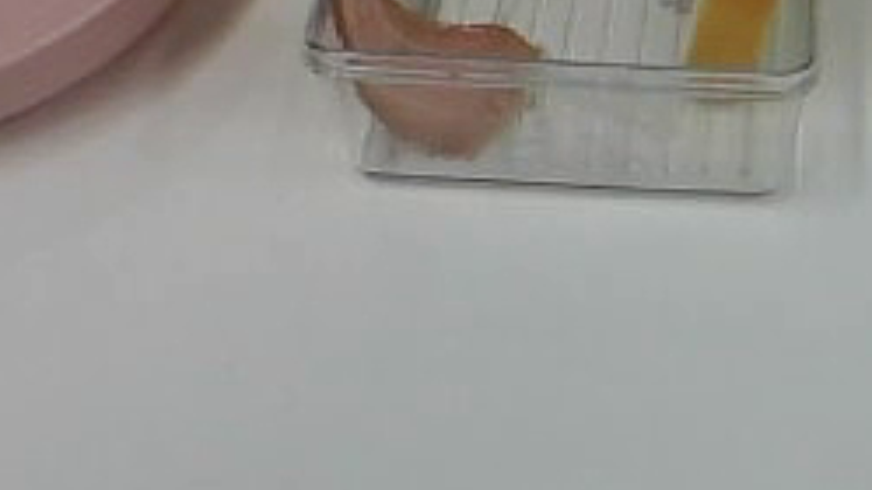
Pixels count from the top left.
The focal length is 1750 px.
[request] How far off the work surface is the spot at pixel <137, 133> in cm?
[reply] 0.0
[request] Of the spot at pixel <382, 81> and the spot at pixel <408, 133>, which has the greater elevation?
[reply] spot at pixel <382, 81>
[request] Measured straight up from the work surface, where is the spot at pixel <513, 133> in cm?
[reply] 1.9
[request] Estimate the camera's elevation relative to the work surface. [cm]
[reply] 35.0
